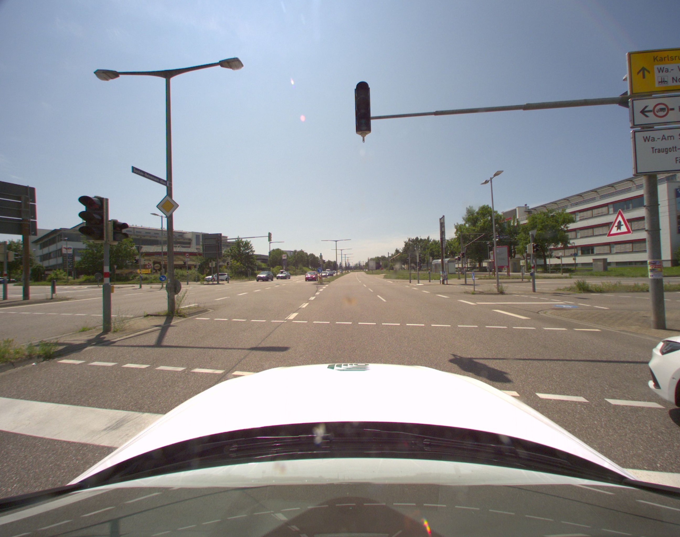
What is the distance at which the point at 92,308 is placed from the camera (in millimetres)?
11221

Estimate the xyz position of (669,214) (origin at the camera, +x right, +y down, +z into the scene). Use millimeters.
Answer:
(43724, -7000, 34274)

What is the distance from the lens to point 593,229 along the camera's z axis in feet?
145

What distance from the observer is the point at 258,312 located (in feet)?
31.5

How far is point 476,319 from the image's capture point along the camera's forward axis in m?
7.65

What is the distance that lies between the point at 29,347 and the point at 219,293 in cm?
1381

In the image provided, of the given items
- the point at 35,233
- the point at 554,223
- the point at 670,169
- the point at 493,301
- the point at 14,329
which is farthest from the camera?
the point at 554,223

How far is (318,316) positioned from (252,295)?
30.2 feet

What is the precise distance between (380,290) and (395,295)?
3441 mm

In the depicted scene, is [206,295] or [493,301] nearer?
[493,301]

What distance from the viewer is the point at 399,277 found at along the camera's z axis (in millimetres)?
44256

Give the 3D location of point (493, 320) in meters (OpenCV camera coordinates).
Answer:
(4.40, 1.56, 7.53)

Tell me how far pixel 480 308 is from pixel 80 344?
11.7 m

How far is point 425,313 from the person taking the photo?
887 centimetres

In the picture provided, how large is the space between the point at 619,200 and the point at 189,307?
5889cm

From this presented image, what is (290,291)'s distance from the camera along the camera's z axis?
64.3 feet

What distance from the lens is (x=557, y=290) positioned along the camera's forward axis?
625 inches

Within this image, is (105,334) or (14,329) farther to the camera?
(14,329)

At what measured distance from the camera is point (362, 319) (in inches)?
307

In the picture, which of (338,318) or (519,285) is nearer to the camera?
(338,318)

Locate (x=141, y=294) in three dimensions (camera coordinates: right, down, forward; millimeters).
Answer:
(-14605, 1951, 18317)

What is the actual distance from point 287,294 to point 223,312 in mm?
7181

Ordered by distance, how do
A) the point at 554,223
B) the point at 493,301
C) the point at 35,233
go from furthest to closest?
the point at 554,223, the point at 35,233, the point at 493,301
